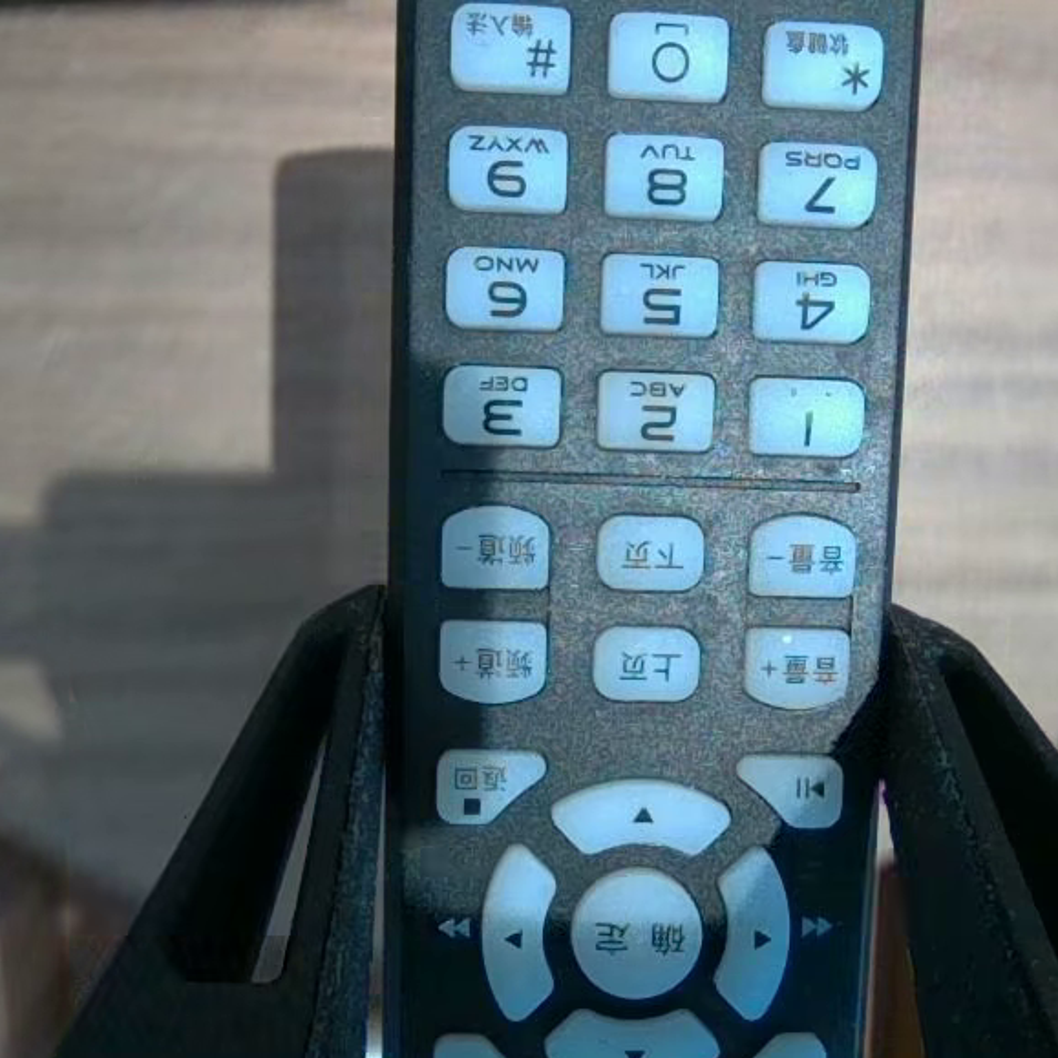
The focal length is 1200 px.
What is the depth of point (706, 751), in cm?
10.7
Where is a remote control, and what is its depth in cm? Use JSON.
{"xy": [655, 152], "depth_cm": 10.5}
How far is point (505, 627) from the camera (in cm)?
10.6
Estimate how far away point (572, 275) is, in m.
0.105
